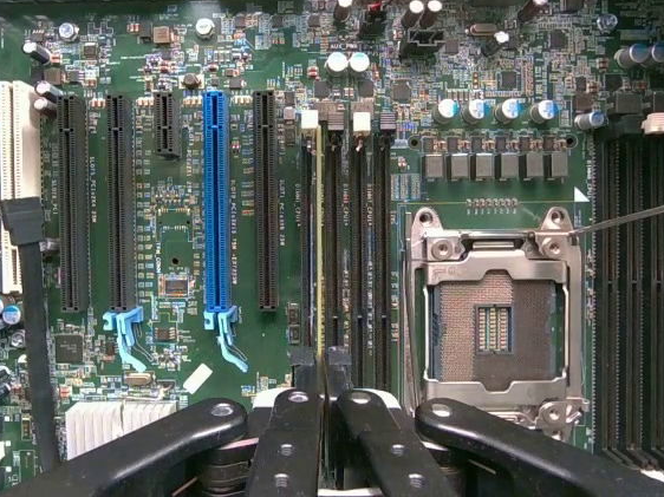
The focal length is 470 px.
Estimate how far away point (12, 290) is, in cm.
18.8
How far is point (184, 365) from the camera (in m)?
0.203
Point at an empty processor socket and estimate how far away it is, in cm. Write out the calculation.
Position in the image: (498, 326)
Edges: (406, 322), (583, 324)
Apparent size = sqrt((583 - 406)^2 + (324 - 322)^2) = 177 px
Real size ≈ 7.7 cm
Distance = focal length * real size / apparent size = 470 * 7.7 / 177 = 20.4 cm
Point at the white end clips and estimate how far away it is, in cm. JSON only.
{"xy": [311, 118], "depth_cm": 18.1}
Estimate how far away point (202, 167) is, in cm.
20.2
